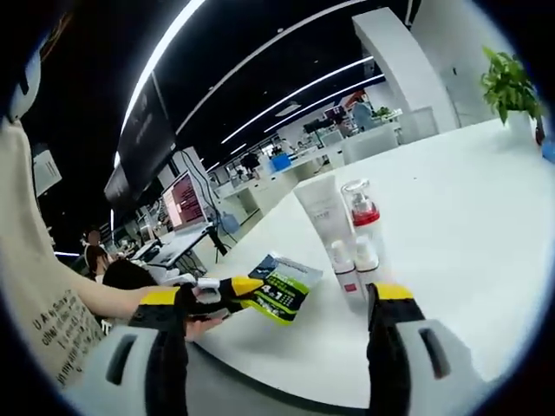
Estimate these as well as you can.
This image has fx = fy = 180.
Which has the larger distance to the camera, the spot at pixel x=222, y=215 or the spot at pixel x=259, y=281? the spot at pixel x=222, y=215
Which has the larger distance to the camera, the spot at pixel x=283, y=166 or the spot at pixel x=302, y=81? the spot at pixel x=302, y=81
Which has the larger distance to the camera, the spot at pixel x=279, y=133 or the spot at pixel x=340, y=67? the spot at pixel x=279, y=133
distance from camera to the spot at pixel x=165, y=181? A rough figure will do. 12 ft
